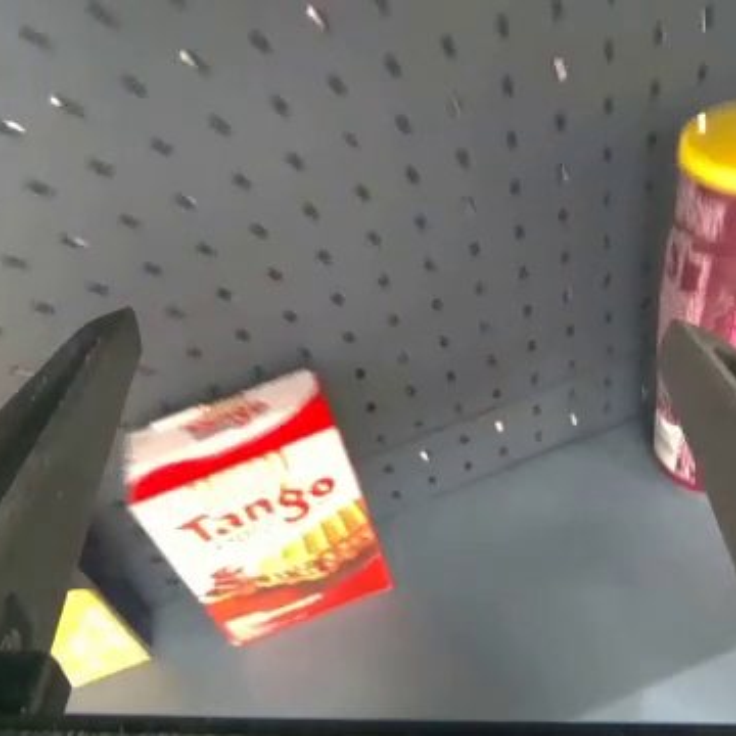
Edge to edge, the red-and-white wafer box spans 10.1 centimetres.
